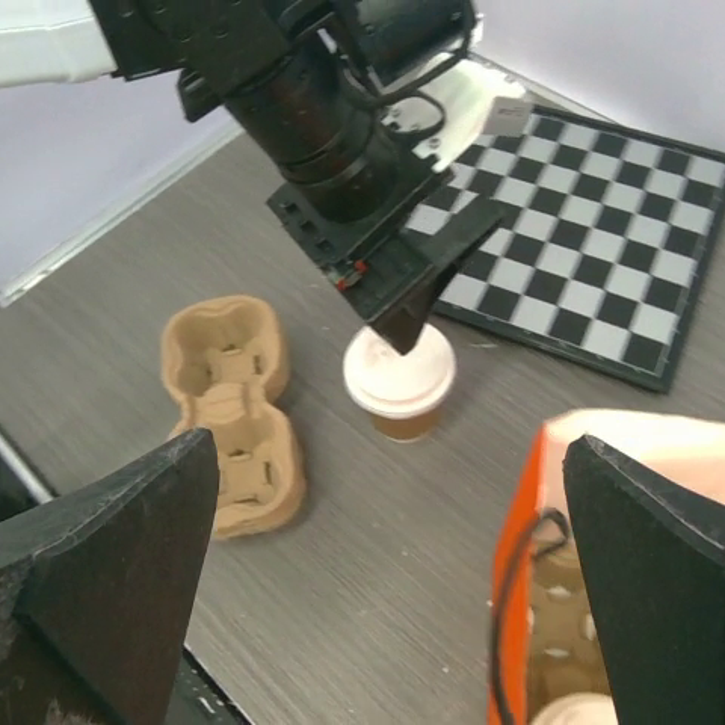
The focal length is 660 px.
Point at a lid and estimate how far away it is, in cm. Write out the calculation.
Position in the image: (399, 384)
Endpoints: (344, 375), (455, 370)
Span in pixels = sqrt((455 - 344)**2 + (375 - 370)**2) = 111 px
Actual span ~ 8.8 cm
Distance = focal length * actual span / span in pixels = 660 * 8.8 / 111 = 52.3 cm
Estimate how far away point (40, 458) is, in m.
0.617
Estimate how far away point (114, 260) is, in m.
0.731
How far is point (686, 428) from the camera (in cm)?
31.1
